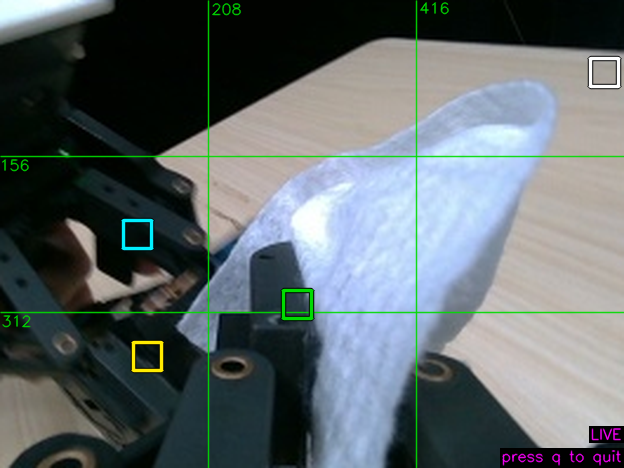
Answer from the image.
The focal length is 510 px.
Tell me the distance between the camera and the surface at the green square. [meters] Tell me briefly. Maybe 0.079 m.
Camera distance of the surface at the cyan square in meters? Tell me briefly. 0.166 m.
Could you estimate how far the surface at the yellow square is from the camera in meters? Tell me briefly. 0.139 m from the camera.
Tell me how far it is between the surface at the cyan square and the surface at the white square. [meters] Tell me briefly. Best guess: 0.415 m.
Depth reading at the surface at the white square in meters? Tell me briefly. 0.437 m or so.
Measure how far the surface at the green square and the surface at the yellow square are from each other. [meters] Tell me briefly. Just about 0.078 m.
